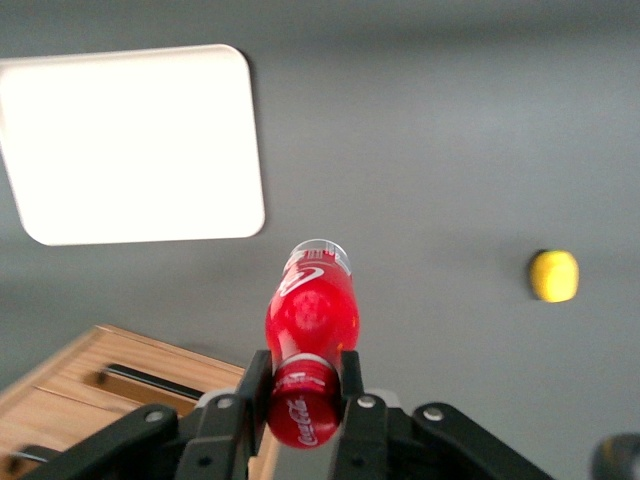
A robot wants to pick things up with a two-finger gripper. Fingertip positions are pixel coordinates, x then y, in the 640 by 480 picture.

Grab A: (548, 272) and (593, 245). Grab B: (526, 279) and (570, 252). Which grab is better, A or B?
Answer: B

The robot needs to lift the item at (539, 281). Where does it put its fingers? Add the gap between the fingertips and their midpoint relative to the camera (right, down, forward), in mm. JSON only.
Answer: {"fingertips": [[523, 272], [576, 267]], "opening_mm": 77, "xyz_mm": [334, 45, 568]}

